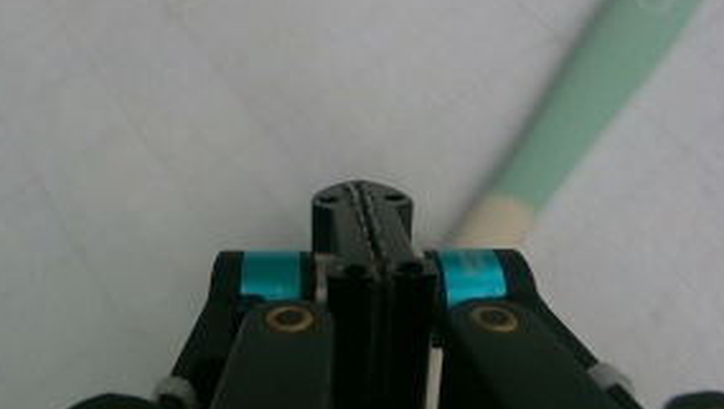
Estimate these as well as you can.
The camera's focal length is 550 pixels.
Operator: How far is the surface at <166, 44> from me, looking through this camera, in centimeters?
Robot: Roughly 12.7 centimeters.
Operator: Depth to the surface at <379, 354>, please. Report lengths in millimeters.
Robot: Roughly 78 millimeters.
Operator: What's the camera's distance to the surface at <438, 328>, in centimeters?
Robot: Roughly 8.0 centimeters.
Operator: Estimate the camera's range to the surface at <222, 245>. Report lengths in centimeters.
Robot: Roughly 11.0 centimeters.
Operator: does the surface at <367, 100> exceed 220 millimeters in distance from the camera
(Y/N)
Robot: N.
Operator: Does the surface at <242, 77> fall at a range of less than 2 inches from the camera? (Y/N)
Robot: N.
